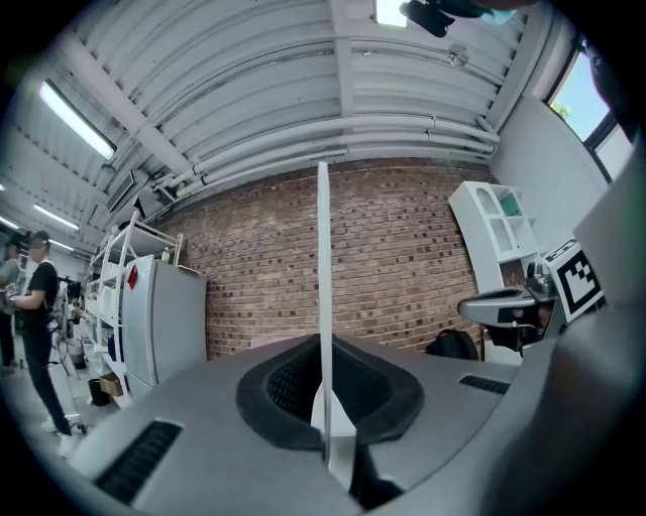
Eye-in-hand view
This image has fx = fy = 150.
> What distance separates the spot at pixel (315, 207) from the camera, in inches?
51.0 inches.
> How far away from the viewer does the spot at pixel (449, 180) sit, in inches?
46.5 inches.
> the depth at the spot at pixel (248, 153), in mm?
1217 millimeters.
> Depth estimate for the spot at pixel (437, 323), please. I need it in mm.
890 millimeters.
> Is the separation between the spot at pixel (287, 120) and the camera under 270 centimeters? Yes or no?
Yes.
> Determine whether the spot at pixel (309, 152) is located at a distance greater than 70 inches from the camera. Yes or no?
No.
